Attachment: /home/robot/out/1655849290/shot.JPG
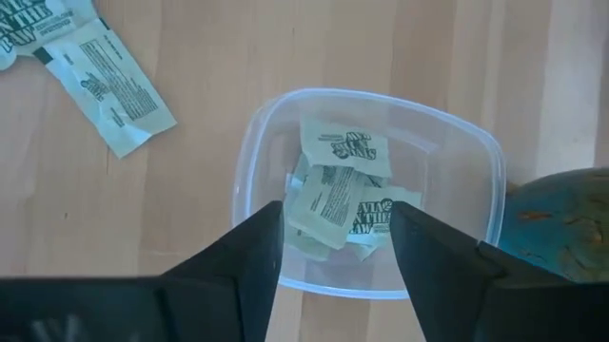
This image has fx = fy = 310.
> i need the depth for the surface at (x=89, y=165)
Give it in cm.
I'd say 15.3 cm.
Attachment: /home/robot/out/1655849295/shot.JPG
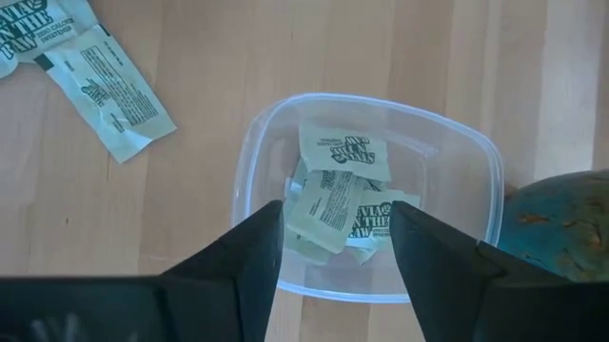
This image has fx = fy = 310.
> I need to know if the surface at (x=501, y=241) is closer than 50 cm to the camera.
yes
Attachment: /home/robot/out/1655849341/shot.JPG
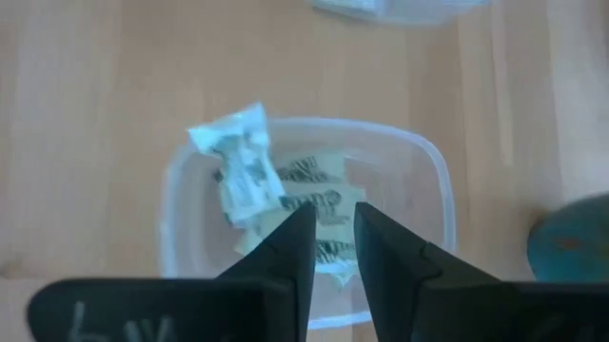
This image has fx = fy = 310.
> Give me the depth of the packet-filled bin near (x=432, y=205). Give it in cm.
Somewhere near 21.8 cm.
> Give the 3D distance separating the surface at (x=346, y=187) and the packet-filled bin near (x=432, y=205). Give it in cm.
I'd say 7.8 cm.
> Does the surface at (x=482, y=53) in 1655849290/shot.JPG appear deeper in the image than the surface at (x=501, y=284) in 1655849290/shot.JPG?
yes
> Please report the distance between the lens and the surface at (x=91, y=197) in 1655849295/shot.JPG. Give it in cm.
Its depth is about 15.4 cm.
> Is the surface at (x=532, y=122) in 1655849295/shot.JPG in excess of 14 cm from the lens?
yes
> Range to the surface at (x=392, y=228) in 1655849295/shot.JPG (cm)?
Roughly 10.4 cm.
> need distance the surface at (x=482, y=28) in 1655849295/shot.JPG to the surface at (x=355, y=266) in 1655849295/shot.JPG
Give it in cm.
About 19.8 cm, straight-line.
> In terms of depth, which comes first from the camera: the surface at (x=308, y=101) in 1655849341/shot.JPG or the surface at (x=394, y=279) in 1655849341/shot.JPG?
That's the surface at (x=394, y=279) in 1655849341/shot.JPG.
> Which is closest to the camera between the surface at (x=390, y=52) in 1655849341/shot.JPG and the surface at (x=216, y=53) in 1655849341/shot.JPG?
That's the surface at (x=216, y=53) in 1655849341/shot.JPG.
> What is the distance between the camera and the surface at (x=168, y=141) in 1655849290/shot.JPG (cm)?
Somewhere near 16.4 cm.
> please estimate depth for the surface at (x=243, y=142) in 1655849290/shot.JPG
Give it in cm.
It's roughly 17.6 cm from the lens.
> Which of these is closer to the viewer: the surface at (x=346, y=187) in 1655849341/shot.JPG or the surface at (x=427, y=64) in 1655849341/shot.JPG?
Closer: the surface at (x=346, y=187) in 1655849341/shot.JPG
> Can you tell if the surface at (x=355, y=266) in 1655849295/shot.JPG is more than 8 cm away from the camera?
yes
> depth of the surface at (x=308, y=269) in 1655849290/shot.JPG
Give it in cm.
The surface at (x=308, y=269) in 1655849290/shot.JPG sits about 18.6 cm away.
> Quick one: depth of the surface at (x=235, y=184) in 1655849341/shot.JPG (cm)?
I'd say 15.8 cm.
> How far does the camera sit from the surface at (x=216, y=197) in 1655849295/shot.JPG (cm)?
The surface at (x=216, y=197) in 1655849295/shot.JPG sits about 17.3 cm away.
